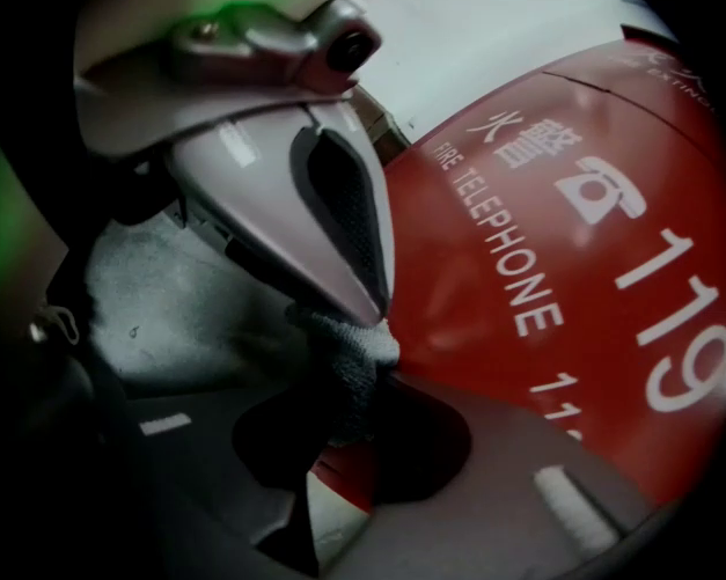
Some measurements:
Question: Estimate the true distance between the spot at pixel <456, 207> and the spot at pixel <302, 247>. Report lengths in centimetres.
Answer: Around 10.7 cm, point to point.

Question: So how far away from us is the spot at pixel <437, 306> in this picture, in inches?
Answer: About 3.8 in.

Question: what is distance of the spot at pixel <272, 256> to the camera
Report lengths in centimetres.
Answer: Somewhere near 5.2 cm.

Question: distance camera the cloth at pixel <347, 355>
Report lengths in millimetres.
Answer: Approximately 74 mm.

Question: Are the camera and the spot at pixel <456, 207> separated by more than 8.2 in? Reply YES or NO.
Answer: NO

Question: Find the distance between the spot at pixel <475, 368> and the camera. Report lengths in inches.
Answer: The camera is 2.8 in from the spot at pixel <475, 368>.

